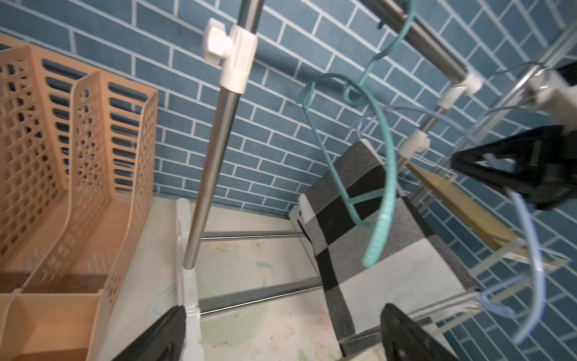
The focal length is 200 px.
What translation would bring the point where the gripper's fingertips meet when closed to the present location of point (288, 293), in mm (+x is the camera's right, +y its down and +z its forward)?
(13, 177, 392)

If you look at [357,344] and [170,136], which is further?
[170,136]

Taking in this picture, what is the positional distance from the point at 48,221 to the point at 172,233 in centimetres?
21.6

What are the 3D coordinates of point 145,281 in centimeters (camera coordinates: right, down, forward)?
(-26.2, 15.8, 38.6)

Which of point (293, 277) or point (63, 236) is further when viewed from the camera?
point (293, 277)

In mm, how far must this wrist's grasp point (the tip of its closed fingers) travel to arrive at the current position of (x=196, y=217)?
255

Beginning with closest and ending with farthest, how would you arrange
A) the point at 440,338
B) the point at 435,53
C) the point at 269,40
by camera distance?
the point at 435,53 < the point at 269,40 < the point at 440,338

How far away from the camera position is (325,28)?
40.7 centimetres

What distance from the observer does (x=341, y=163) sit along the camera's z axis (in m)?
0.41

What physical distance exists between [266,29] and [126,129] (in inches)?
13.46

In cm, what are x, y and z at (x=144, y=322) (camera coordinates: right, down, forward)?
(-23.4, 20.5, 34.1)

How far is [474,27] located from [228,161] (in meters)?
0.65

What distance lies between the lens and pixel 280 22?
0.38 meters

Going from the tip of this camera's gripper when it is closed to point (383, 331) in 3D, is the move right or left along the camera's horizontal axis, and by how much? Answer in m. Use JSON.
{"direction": "right", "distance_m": 0.044}

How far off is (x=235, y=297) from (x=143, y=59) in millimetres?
469

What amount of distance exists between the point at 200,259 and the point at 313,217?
27.3cm

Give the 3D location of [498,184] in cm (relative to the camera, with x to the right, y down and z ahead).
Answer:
(23.7, -0.9, 22.1)

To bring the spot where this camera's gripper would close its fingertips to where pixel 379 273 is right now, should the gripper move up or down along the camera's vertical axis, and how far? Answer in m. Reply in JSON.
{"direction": "down", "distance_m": 0.069}

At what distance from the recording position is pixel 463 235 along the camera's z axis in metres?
0.66

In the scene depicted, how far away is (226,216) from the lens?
598 millimetres

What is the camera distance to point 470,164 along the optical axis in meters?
0.24

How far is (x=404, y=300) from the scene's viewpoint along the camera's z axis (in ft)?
0.94

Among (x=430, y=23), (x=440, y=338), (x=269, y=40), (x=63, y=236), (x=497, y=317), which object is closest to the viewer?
(x=63, y=236)

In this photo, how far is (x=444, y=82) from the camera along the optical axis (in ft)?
1.74

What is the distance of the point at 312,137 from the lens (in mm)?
564

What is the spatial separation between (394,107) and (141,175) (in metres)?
0.62
